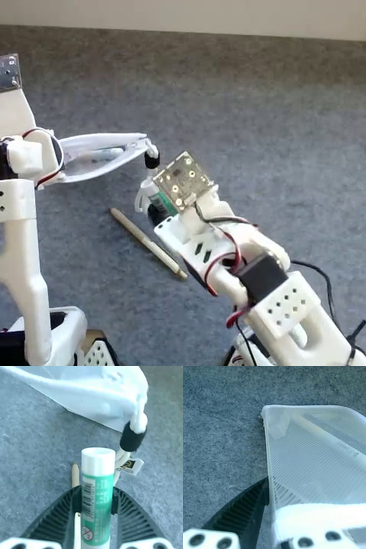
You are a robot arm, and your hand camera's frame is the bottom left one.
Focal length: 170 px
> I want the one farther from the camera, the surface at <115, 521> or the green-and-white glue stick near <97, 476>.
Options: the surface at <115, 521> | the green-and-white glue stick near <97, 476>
the surface at <115, 521>
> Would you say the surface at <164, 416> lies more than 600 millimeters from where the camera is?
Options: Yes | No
No
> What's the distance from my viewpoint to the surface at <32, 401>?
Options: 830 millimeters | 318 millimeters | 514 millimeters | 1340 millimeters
318 millimeters
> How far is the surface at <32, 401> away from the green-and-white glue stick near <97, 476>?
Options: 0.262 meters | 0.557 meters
0.262 meters
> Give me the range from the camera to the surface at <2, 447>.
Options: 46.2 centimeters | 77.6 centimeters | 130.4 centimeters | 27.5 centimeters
27.5 centimeters
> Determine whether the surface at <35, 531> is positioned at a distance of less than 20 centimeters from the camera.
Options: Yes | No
Yes
